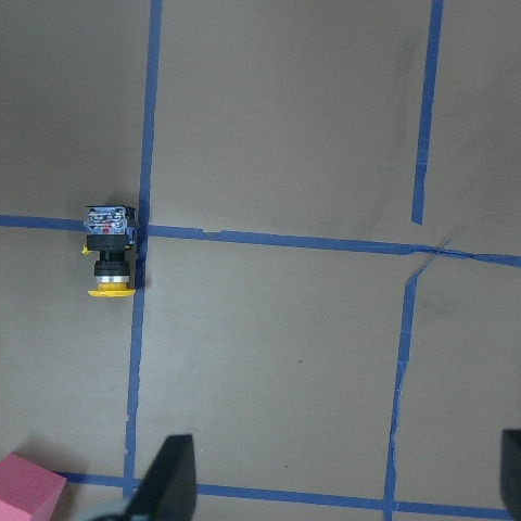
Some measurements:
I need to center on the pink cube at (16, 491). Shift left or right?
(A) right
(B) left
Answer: B
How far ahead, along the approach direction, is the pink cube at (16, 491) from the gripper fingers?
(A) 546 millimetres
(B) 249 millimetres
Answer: B
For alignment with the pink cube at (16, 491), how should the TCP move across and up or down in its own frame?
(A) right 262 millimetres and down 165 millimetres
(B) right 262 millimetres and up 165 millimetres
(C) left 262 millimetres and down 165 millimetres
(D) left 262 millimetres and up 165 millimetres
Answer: C
